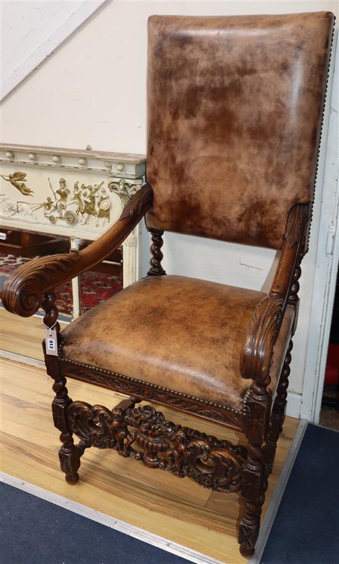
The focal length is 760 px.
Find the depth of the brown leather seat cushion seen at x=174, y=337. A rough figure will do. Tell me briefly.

Maybe 1.9 metres.

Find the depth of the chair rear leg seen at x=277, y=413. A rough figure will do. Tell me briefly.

Maybe 2.3 metres.

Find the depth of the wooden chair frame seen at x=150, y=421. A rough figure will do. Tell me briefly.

Maybe 2.0 metres.

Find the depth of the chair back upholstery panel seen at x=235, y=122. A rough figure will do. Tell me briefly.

Maybe 2.1 metres.

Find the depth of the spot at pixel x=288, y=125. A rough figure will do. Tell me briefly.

Maybe 2.0 metres.

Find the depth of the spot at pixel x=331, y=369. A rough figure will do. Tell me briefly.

Maybe 2.7 metres.

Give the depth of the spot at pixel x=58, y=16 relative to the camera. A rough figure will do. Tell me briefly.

That's 2.5 metres.

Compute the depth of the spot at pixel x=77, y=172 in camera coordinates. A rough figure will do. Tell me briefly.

Maybe 2.5 metres.

